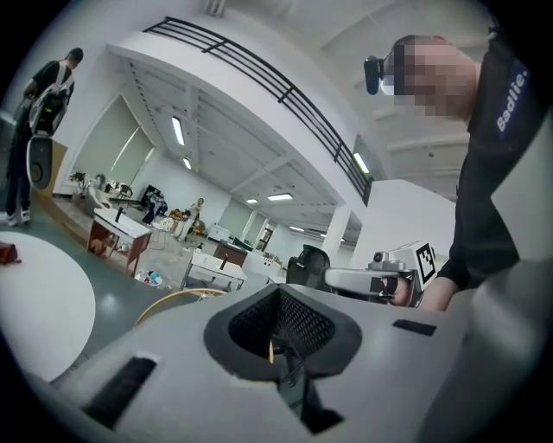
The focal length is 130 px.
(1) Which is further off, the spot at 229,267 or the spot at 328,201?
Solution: The spot at 328,201
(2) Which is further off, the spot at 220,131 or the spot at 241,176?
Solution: The spot at 241,176
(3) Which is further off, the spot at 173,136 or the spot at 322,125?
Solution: The spot at 173,136
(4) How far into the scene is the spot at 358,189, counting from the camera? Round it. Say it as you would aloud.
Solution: Two hundred ninety-two centimetres
